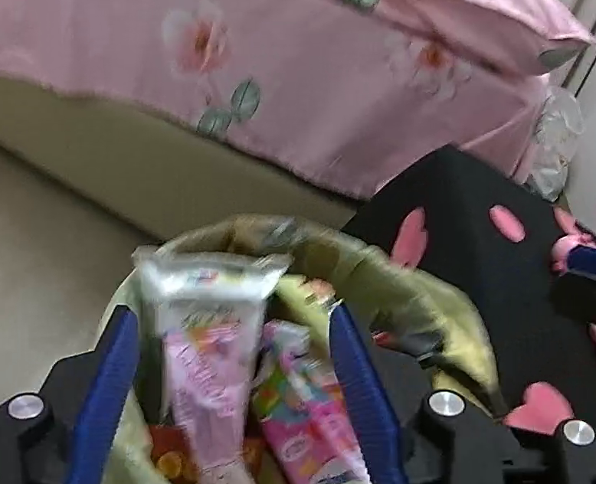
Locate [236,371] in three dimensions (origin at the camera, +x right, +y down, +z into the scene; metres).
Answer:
(-0.031, 0.068, 0.239)

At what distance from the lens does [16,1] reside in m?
0.649

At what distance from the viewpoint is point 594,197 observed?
158.5 centimetres

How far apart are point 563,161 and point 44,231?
6.327 feet

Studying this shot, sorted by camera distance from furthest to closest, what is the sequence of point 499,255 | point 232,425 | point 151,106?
point 151,106 > point 499,255 > point 232,425

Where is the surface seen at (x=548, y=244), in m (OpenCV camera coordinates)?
(0.252, 0.007, 0.426)

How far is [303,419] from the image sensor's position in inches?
9.20

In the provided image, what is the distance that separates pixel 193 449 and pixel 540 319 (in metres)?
0.260

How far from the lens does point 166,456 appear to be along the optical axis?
0.220m

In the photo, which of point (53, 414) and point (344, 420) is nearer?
point (53, 414)

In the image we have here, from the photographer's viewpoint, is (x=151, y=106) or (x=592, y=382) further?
(x=151, y=106)

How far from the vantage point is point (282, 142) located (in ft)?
2.199

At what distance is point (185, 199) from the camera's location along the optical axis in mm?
787

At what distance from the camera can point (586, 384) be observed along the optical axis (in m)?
0.291

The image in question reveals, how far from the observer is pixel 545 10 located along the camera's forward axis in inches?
18.20

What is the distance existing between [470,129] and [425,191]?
0.156 meters

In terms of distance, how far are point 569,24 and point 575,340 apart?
1.187 ft

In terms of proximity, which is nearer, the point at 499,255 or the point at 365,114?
the point at 499,255

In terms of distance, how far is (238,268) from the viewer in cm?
25.2

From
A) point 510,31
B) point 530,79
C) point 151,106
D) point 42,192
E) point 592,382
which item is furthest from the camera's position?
point 42,192

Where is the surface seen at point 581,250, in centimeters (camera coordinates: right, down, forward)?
(15.1, 0.7, 21.8)

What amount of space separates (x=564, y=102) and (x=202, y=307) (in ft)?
6.704

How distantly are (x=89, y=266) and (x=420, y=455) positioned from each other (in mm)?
856
